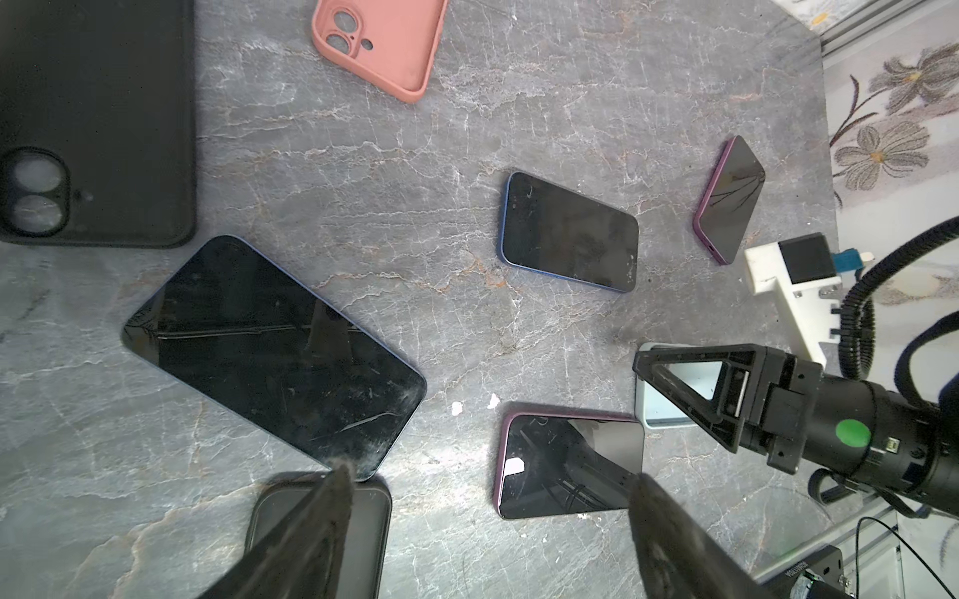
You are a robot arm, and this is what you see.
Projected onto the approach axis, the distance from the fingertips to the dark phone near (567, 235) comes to 0.211 m.
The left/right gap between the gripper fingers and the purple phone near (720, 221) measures 0.266 m to the right.
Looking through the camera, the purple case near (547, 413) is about 0.261 m away.
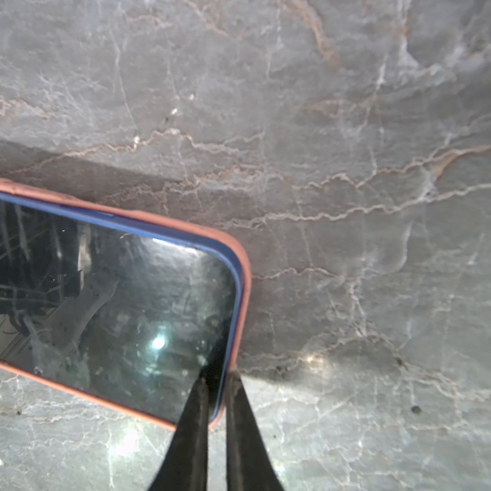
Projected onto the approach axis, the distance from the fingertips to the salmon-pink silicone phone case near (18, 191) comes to 0.025 m.
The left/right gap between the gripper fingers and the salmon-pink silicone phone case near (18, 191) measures 0.063 m to the left.
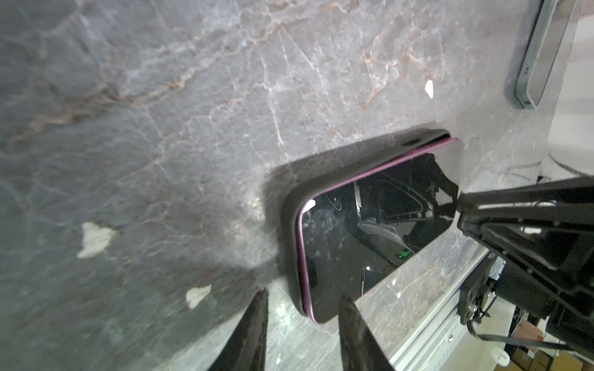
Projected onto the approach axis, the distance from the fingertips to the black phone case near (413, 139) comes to 0.075 m.
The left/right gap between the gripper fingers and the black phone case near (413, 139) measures 0.075 m to the right.
